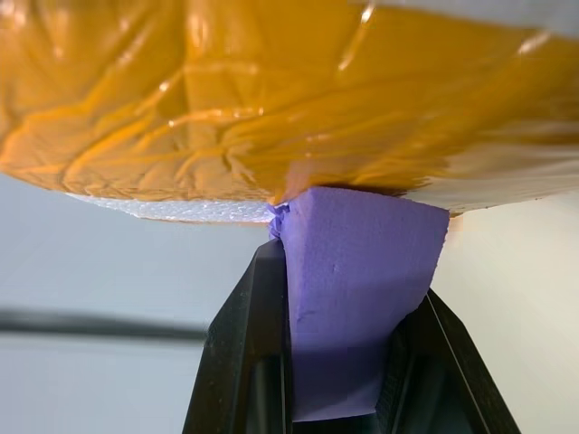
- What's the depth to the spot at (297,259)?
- The distance between the lens and the spot at (297,259) is 0.06 metres.
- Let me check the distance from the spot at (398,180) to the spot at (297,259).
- In the real scene, the spot at (398,180) and the spot at (297,259) are separated by 0.02 metres, point to point.
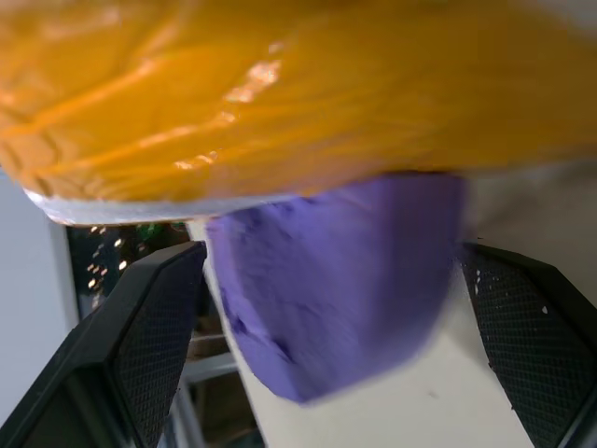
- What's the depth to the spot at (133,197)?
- The distance between the lens and the spot at (133,197) is 0.07 metres.
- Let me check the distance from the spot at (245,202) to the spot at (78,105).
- In the real scene, the spot at (245,202) and the spot at (78,105) are separated by 0.04 metres, point to point.
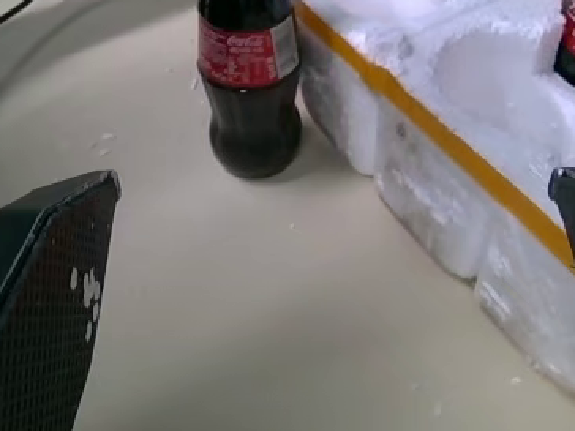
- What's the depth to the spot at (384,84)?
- The distance between the lens and the spot at (384,84) is 0.29 metres.
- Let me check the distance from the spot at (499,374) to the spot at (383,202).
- In the real scene, the spot at (499,374) and the spot at (383,202) are separated by 0.11 metres, point to point.
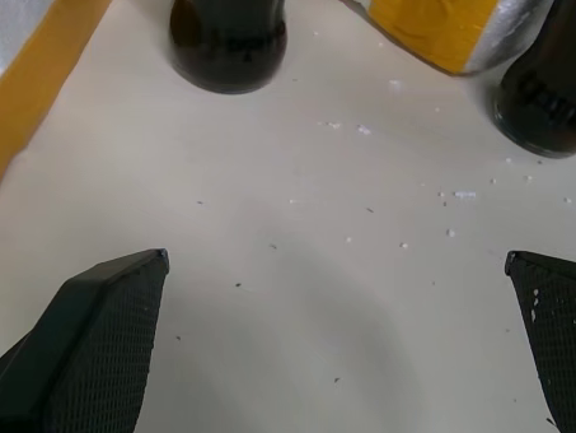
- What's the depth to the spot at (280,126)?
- The distance between the lens and the spot at (280,126) is 0.23 metres.
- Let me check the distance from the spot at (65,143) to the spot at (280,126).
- In the real scene, the spot at (65,143) and the spot at (280,126) are separated by 0.09 metres, point to point.
